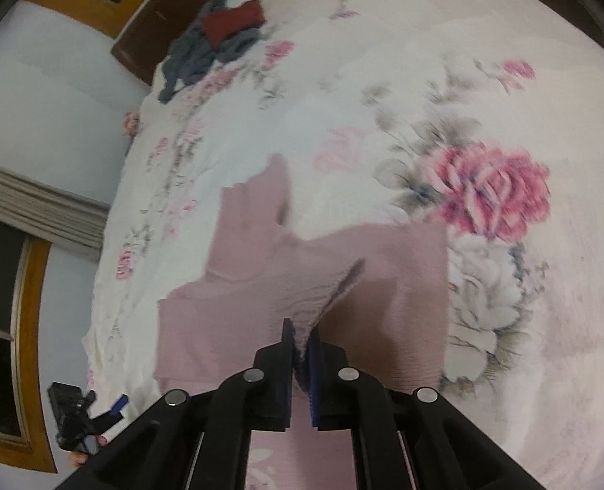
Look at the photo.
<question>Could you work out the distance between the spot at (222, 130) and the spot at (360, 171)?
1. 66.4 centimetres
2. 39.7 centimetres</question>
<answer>2.</answer>
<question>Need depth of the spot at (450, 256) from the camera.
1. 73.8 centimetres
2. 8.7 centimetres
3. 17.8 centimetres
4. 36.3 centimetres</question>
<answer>3.</answer>
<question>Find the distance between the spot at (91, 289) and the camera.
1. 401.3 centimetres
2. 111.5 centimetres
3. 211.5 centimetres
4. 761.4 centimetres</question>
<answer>2.</answer>
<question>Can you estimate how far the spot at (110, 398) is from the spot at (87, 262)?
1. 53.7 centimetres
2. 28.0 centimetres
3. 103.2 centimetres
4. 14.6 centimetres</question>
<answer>3.</answer>
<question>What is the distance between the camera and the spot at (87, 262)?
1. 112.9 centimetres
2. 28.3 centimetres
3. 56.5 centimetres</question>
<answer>1.</answer>
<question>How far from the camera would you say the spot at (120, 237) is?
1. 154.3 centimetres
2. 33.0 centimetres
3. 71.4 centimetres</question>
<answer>3.</answer>
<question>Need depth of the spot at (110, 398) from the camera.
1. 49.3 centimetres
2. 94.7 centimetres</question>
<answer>1.</answer>
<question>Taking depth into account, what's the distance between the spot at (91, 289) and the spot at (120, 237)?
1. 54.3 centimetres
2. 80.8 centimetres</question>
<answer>2.</answer>
